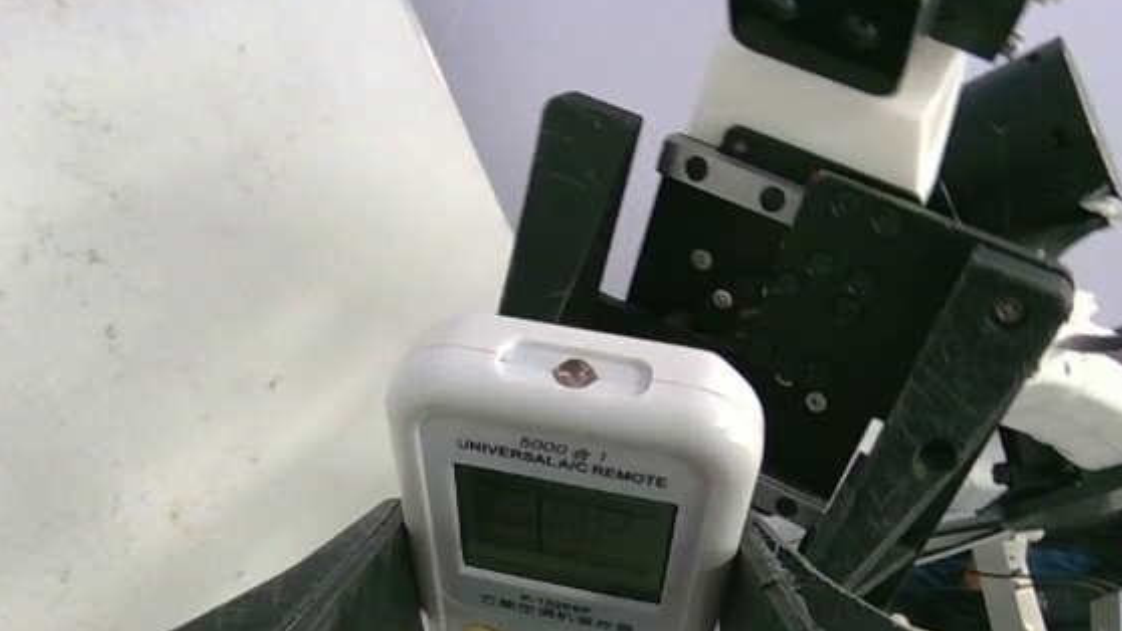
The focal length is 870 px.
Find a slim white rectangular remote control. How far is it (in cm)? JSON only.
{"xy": [574, 431], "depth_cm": 10.8}
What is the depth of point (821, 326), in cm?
20.5
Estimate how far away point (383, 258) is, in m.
0.564
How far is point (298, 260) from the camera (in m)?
0.488
